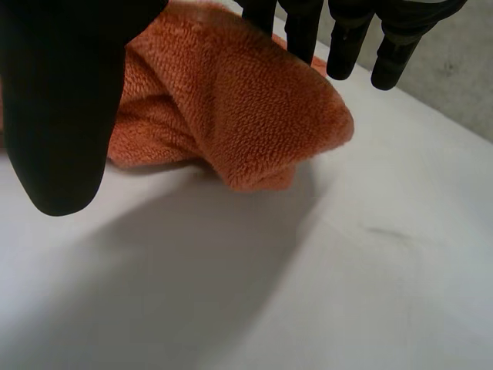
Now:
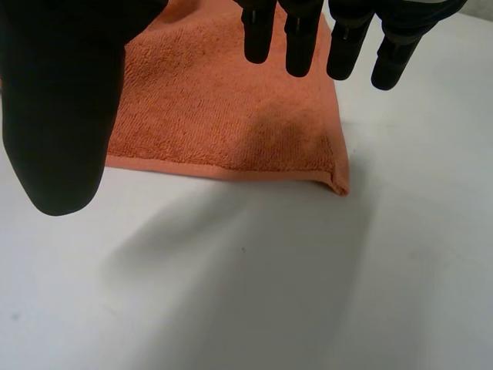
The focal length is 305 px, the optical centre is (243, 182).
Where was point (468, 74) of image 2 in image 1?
[484, 193]
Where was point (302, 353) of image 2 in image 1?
out of view
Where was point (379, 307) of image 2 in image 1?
out of view
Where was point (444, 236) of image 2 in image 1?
out of view
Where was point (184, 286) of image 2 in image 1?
out of view
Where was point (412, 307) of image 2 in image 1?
out of view
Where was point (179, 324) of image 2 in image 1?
out of view
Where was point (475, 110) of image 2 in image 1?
out of view
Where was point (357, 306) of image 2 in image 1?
out of view
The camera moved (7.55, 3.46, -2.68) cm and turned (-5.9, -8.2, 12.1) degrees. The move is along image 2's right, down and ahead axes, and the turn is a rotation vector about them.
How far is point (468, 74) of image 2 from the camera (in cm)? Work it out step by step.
Match in image 1: (484, 193)
Lens distortion: small
Without the rotation = (484, 193) rotated by (5.9, 8.2, -12.1) degrees = (560, 97)
Disparity in x = 560 − 468 = 92 px
Pixels from centre = 560 − 243 = 317 px
Depth = (focal length × move right − pixels from centre × move ahead) / disparity = (305 × 7.55 − 317 × (-2.68)) / 92 = (2302.75 − (-849.56)) / 92 = 3152.31 / 92 = 34.3 cm
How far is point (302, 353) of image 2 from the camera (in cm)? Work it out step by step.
Match in image 1: out of view, so can't triangulate
Depth ≈ 12.0 cm
